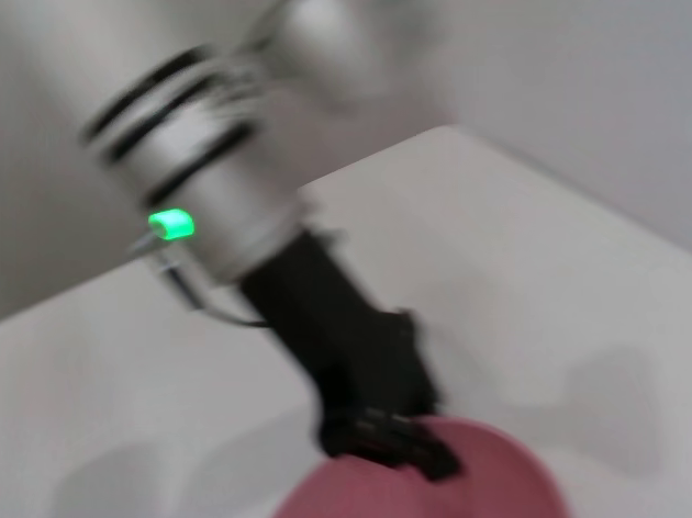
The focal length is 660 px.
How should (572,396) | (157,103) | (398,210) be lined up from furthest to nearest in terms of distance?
(398,210) → (572,396) → (157,103)

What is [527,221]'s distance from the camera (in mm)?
602

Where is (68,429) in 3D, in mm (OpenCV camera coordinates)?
(-218, 135, 532)

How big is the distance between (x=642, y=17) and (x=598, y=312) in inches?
8.33

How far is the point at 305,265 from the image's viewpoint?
0.943ft

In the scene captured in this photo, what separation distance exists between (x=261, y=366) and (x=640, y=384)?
27.8 cm

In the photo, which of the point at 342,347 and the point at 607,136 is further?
the point at 607,136

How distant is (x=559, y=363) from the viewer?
460 millimetres

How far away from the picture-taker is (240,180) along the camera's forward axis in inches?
10.69

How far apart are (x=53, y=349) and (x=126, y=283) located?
0.095 m

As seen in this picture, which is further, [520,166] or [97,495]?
[520,166]

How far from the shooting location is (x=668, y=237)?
538 millimetres

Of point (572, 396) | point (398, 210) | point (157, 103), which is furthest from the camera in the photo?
point (398, 210)

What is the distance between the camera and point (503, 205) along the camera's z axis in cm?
63.1

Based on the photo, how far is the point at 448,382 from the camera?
471 mm

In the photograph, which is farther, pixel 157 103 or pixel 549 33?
pixel 549 33

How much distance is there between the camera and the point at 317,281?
290 mm

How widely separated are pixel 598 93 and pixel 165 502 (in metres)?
0.454

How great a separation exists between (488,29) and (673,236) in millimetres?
264

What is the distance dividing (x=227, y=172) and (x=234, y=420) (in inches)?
10.82

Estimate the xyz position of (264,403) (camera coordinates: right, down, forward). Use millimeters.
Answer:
(-61, 109, 501)

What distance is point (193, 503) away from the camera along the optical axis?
1.457 feet

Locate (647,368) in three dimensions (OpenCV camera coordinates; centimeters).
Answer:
(19.9, 7.2, 44.0)
